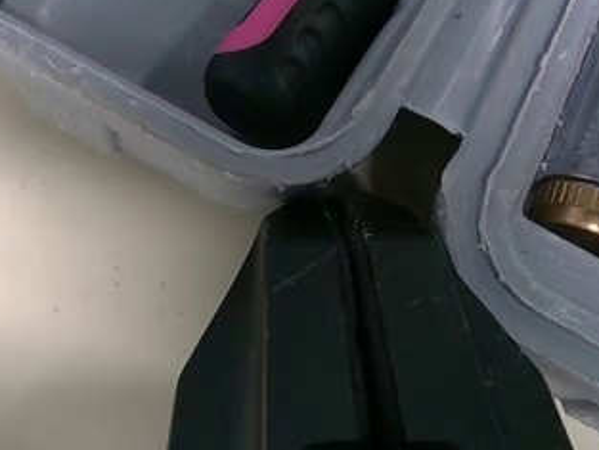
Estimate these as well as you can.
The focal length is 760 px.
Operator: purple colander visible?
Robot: no
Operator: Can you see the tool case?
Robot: yes
